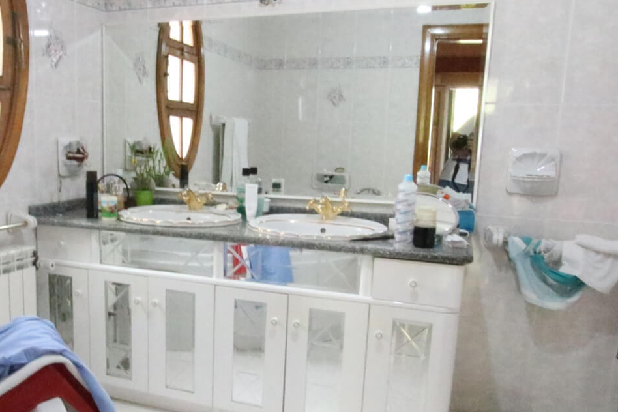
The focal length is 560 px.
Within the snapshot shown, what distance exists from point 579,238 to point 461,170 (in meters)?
0.48

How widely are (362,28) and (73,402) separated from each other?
6.09ft

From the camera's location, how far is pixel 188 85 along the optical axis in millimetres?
2649

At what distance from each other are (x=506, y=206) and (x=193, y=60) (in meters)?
1.51

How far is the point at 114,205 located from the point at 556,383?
1.98m

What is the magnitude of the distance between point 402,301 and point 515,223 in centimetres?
68

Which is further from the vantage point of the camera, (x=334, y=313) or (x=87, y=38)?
(x=87, y=38)

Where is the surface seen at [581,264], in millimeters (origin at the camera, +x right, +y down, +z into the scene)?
(946, 216, 2198)

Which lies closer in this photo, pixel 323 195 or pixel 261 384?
pixel 261 384

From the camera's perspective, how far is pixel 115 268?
2200mm

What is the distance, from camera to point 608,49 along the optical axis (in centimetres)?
227

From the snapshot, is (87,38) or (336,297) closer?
(336,297)

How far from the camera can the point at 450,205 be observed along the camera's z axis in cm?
241

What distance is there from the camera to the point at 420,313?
1979 mm

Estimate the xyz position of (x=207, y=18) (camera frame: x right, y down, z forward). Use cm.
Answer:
(-48, -86, 258)

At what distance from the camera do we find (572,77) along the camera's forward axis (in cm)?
230

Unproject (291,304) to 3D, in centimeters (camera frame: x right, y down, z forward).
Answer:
(-8, 36, 206)

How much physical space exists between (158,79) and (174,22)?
0.27 meters

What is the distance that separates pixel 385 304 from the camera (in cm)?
200

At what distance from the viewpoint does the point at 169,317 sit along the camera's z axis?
218cm

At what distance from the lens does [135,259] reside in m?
2.21
